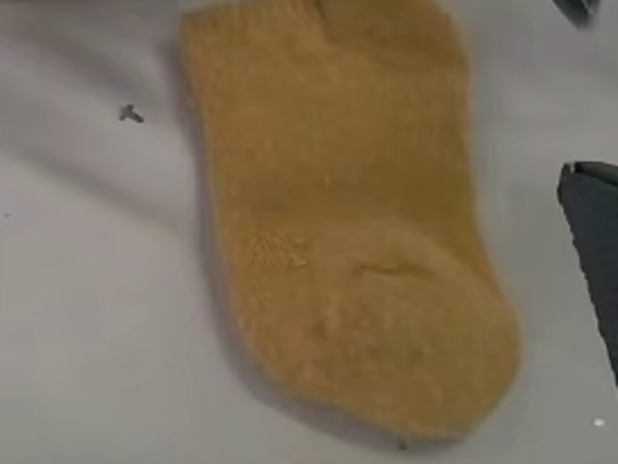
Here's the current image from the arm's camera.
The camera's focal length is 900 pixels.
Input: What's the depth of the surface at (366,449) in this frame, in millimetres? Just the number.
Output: 196
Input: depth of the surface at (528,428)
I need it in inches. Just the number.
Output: 8.3
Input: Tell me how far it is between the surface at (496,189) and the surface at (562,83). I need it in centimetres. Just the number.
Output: 6.5
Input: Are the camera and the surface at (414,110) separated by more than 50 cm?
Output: no
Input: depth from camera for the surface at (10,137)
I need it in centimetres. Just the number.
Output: 22.8
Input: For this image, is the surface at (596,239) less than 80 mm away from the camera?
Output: no
